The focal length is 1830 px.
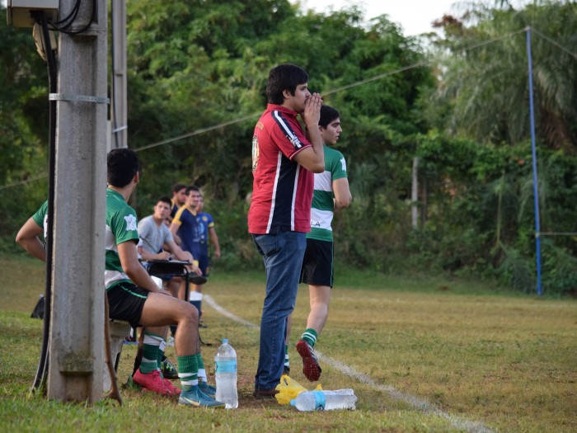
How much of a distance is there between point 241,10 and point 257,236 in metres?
63.7

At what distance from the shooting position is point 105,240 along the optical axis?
11.5 metres

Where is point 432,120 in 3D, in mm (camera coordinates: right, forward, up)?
(5365, 68375, 3597)

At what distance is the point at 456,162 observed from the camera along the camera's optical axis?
5231 cm

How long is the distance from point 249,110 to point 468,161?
10.5 metres

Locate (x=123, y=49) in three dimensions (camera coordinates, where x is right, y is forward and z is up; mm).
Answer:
(-2840, 31500, 2861)

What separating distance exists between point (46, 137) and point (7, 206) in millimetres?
2445

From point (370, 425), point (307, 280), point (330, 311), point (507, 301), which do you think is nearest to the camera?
point (370, 425)

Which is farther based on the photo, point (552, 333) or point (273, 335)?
point (552, 333)

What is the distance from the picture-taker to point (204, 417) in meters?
10.3

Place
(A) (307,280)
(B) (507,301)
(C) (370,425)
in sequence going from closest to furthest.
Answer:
(C) (370,425)
(A) (307,280)
(B) (507,301)

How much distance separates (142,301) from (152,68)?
59.3 metres

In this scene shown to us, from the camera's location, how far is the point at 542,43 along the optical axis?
52375 mm

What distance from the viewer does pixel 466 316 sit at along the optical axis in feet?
99.5

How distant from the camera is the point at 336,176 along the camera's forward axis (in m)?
15.4

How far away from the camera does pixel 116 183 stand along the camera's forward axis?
12258 millimetres

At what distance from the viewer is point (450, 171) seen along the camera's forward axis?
52.5m

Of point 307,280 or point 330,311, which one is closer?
point 307,280

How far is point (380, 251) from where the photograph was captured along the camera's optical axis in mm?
52031

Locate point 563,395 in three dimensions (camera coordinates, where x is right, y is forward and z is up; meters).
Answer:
(1.99, 13.28, -1.30)

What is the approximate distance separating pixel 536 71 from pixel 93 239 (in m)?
42.9

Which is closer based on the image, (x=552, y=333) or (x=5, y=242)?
(x=552, y=333)

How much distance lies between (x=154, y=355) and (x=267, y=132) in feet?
5.79
